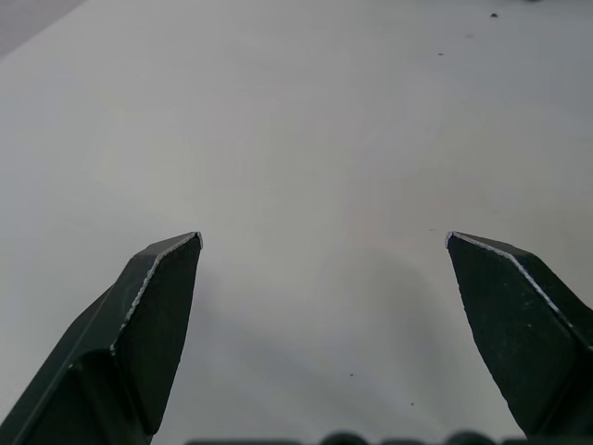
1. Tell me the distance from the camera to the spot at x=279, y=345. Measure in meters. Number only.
0.122
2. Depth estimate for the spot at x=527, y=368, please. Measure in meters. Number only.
0.068
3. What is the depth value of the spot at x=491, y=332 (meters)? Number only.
0.079
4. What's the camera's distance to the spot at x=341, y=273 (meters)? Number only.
0.136
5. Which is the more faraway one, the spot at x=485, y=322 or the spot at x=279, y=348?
spot at x=279, y=348
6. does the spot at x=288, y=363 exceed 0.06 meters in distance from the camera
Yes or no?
Yes.
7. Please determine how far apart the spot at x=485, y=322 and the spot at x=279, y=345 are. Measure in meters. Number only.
0.066
